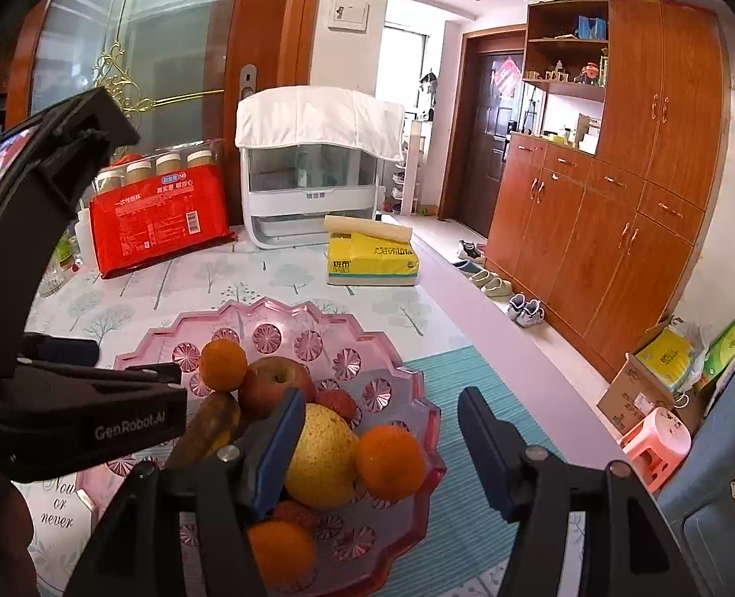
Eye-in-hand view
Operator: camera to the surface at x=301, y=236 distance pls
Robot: 573 millimeters
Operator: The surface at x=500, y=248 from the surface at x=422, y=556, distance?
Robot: 2186 millimeters
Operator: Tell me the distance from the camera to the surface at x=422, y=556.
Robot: 161 millimeters
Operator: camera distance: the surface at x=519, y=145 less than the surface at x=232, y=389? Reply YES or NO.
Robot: NO
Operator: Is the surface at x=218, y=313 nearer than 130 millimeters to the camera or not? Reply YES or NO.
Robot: NO
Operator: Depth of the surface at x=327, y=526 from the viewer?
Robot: 160 millimeters
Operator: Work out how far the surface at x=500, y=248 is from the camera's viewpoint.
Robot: 2065 millimeters
